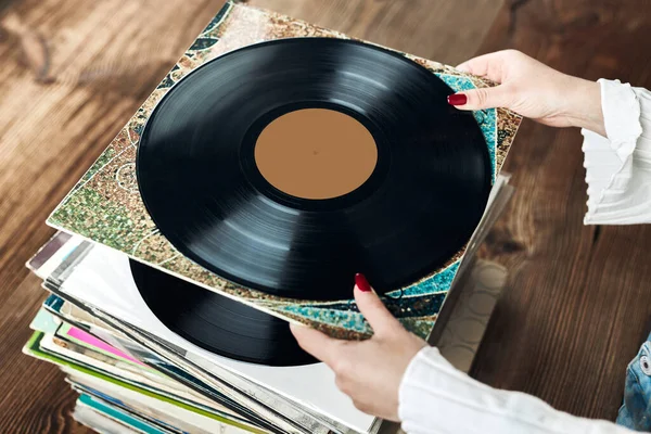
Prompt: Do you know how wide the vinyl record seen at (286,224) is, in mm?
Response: Somewhere near 300 millimeters.

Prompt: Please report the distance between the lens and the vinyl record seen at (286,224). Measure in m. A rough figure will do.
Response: 0.87 meters, roughly.

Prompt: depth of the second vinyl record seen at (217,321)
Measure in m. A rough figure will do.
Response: That's 0.93 meters.

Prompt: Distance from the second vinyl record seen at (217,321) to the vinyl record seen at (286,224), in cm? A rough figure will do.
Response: Estimated: 12 centimeters.

